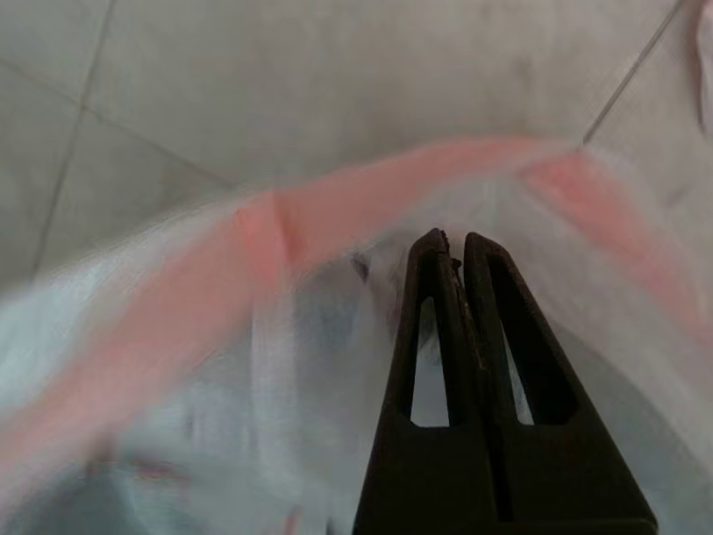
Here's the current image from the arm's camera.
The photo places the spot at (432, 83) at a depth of 0.361 meters.
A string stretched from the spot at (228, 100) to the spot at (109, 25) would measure 0.088 meters.
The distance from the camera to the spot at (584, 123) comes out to 0.349 meters.
